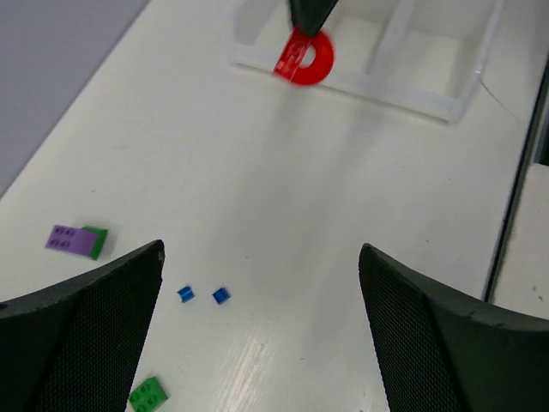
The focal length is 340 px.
Relative to the camera, is the spot at pixel x=449, y=79 nearer than the spot at pixel x=430, y=396? Return a boolean.
False
Where along the depth axis is the spot at pixel x=489, y=22, counting from the camera, in centimeters?
43.8 cm.
What is the Euclidean distance between the spot at pixel x=430, y=396 and the spot at pixel x=340, y=318, in centimeters?
33.8 cm.
If I drew a straight line from the spot at pixel x=431, y=204 to the spot at pixel x=489, y=22, how long would it be, in centimeters?
25.2 cm.
I want to know how far the spot at pixel x=389, y=145 is from the camera. I need it in centimeters.
47.8 cm.
How far from the camera would you say the spot at pixel x=431, y=204 is, in centimeters?
43.9 cm.
